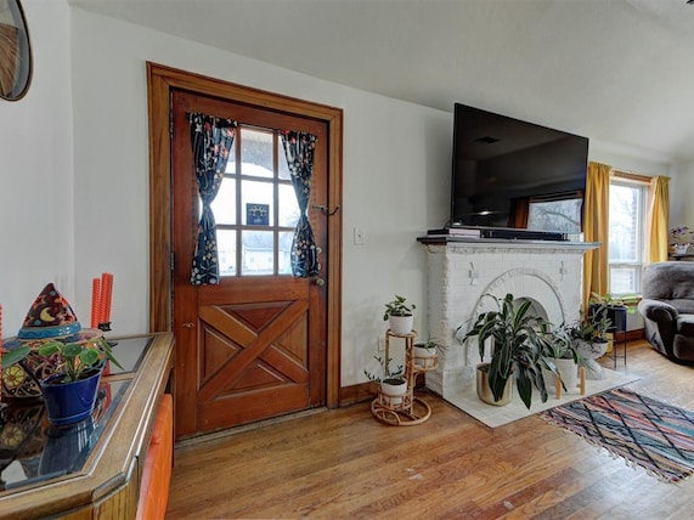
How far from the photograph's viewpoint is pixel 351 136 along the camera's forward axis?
2.40 meters

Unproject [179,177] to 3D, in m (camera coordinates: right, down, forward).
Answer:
(-0.96, -0.47, 1.97)

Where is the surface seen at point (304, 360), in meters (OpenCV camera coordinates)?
(-0.29, 0.70, 2.34)

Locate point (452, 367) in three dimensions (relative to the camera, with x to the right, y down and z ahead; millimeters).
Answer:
(834, 841, 2590)

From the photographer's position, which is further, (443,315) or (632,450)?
(443,315)

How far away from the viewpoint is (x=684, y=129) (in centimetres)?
372

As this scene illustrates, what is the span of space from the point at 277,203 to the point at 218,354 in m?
1.02

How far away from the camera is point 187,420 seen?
201cm

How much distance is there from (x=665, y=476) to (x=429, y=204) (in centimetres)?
211

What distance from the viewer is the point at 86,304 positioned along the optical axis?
1.78m

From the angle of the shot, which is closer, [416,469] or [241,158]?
[416,469]

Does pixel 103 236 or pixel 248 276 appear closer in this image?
pixel 103 236

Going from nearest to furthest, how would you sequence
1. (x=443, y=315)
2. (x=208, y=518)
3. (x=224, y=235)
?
(x=208, y=518) → (x=224, y=235) → (x=443, y=315)

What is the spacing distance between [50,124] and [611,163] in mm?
5084

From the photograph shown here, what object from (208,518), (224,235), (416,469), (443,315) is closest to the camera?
(208,518)

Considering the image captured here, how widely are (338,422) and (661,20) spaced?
12.3 ft

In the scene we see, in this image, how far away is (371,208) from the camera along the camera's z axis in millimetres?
2482

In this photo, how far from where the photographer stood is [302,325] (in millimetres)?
2327

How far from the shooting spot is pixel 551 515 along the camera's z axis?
1415mm

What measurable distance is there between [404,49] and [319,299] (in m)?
1.78

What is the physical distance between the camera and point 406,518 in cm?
143

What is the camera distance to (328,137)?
7.68 feet

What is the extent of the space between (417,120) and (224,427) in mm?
2574
